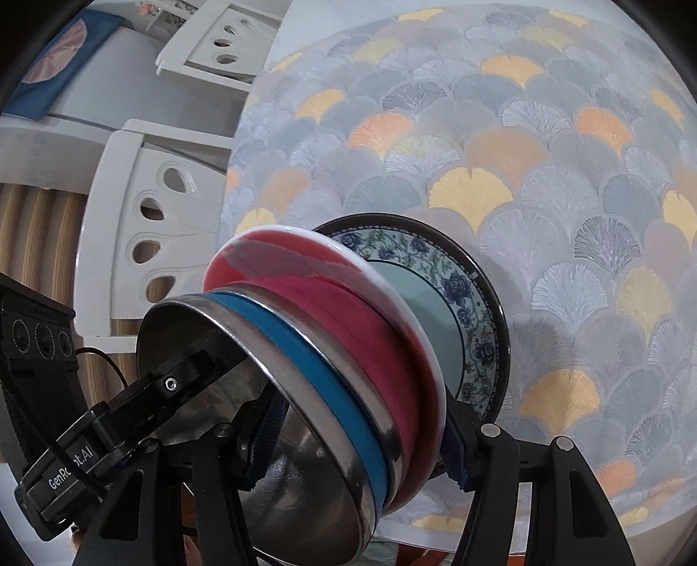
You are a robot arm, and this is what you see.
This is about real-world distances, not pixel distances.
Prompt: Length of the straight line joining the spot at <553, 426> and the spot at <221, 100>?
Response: 51.5 inches

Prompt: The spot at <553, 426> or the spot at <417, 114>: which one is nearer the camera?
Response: the spot at <553, 426>

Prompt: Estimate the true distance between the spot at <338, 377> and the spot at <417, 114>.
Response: 8.0 inches

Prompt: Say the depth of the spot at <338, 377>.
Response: 2.8 inches

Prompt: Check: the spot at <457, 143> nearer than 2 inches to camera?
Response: nope

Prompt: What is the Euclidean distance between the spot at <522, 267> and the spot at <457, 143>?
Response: 3.9 inches

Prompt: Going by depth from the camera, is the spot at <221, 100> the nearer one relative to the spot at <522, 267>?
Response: nope

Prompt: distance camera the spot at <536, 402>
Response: 5.1 inches

